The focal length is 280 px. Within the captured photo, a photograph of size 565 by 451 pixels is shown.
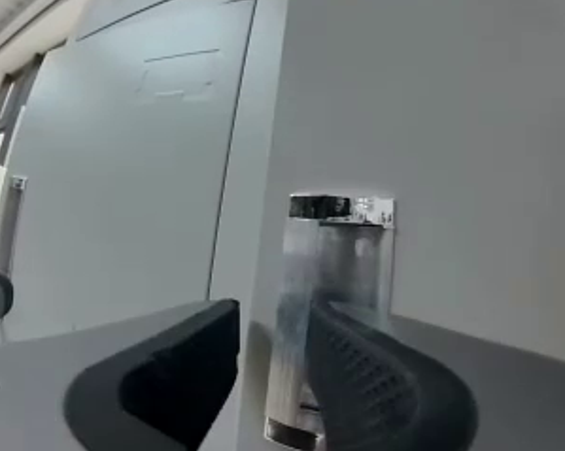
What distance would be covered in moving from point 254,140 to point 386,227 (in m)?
0.081

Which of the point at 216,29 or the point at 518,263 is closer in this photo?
the point at 518,263

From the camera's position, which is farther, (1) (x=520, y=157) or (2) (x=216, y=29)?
(2) (x=216, y=29)

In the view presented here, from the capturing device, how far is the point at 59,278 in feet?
0.618

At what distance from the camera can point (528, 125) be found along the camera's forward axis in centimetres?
9.9

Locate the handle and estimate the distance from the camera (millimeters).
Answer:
(324, 314), 106 millimeters

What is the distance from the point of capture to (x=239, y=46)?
157 millimetres

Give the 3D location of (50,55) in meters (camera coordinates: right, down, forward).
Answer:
(-0.264, -0.176, 0.225)

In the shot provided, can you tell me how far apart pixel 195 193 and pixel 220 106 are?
0.054 metres

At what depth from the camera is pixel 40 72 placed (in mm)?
226

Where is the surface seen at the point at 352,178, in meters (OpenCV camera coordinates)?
(0.031, -0.020, 0.125)

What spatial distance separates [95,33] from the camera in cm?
23.4

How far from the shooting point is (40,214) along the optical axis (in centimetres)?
20.1

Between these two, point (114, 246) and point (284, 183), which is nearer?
point (284, 183)

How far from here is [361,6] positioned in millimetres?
128

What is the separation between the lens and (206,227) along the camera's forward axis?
0.153 m

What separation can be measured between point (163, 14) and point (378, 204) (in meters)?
0.236

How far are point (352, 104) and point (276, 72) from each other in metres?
0.051
